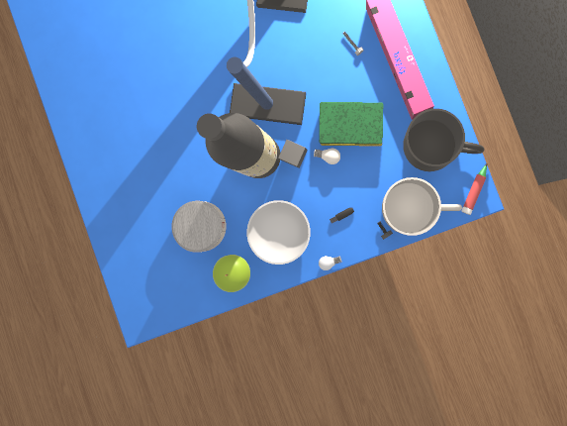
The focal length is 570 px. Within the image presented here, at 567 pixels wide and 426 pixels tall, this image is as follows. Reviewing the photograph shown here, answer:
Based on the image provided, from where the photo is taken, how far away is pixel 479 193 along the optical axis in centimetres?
91.4

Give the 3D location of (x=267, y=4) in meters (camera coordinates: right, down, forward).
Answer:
(-0.026, -0.350, 0.969)

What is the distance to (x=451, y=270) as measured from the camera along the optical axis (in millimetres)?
1649

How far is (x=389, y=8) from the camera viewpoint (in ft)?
2.976

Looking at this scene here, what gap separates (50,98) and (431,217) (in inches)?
27.15

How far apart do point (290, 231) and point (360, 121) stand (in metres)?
0.216

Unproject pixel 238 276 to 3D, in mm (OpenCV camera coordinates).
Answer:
(-71, 102, 930)

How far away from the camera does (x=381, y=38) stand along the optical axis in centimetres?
91.5

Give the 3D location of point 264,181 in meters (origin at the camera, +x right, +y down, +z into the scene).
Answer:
(-0.031, -0.053, 0.979)

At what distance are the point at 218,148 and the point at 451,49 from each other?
45.25 inches

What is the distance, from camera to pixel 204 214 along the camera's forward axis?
95.8cm

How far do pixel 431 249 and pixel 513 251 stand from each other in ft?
0.767

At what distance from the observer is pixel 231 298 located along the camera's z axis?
3.229 feet

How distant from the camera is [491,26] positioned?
1.522 meters

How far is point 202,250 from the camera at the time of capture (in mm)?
959

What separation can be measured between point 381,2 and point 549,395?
1.262 metres

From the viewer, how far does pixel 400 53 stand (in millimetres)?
903

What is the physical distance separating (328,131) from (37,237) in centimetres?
124.6
